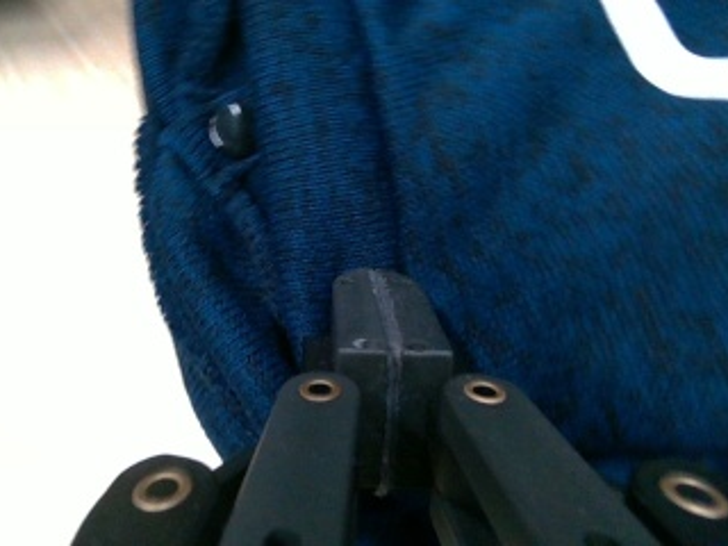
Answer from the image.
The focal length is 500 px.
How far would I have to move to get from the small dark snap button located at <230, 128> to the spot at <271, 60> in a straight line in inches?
0.9
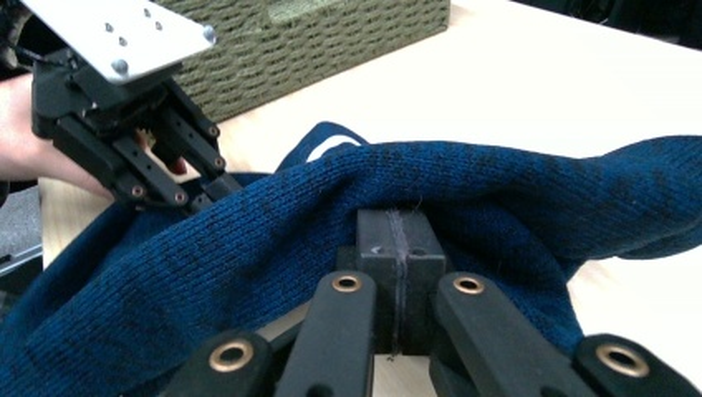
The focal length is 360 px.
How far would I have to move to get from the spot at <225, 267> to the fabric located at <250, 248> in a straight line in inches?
0.3
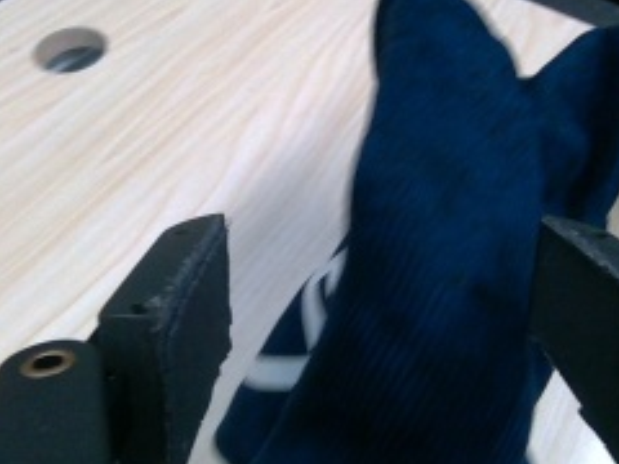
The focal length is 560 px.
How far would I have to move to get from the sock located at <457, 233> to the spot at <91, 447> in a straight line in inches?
4.4
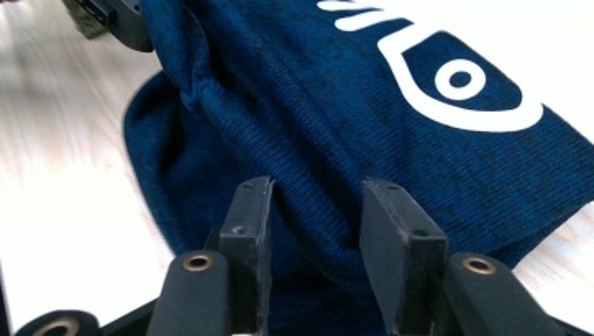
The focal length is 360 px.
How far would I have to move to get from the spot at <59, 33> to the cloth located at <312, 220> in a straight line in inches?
13.0
